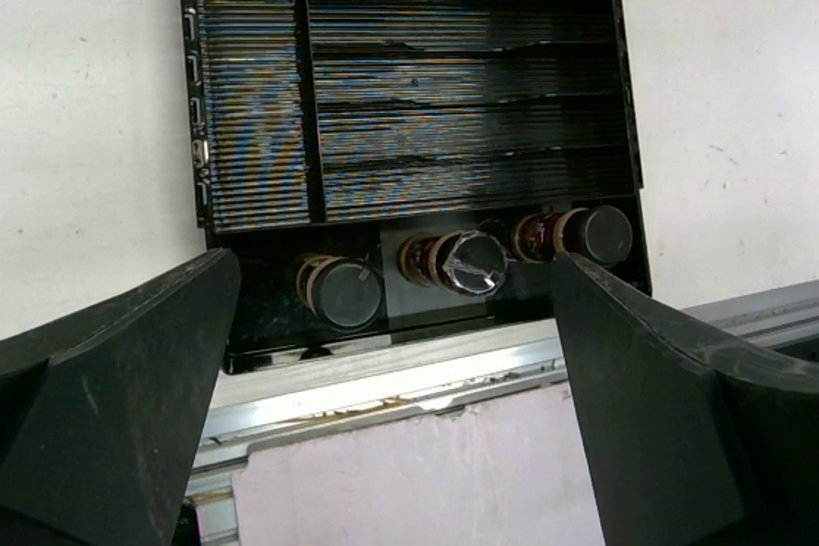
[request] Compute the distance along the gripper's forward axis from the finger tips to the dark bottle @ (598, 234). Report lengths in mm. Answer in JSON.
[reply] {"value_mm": 137}
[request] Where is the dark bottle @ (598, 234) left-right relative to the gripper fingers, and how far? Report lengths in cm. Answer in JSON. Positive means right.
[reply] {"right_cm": 12.4}
